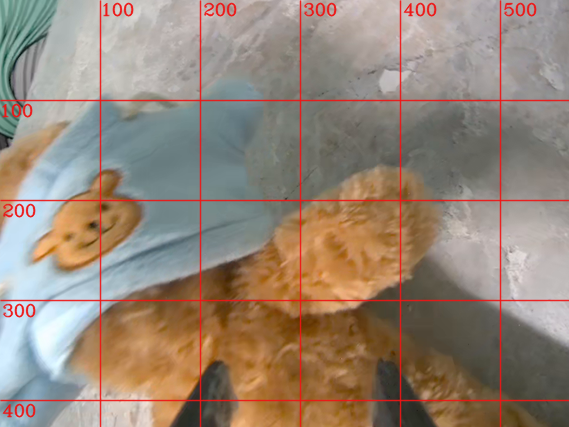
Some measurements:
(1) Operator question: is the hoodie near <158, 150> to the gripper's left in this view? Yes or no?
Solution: yes
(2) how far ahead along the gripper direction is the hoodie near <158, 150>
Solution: ~8.5 cm
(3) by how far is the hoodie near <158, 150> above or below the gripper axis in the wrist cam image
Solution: up: 1.6 cm
